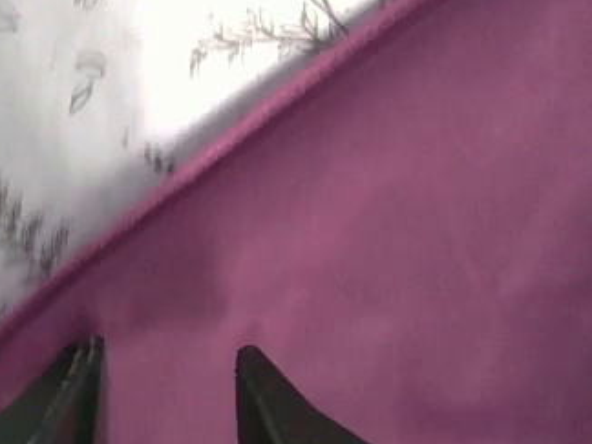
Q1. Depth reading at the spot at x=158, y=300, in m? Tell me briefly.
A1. I'd say 0.152 m.

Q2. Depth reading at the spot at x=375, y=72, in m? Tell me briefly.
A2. I'd say 0.149 m.

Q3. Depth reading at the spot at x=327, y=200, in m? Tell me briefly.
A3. I'd say 0.155 m.

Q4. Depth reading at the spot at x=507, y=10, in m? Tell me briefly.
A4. I'd say 0.152 m.

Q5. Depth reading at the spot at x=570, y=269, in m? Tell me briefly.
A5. I'd say 0.194 m.

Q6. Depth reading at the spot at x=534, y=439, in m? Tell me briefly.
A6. I'd say 0.220 m.

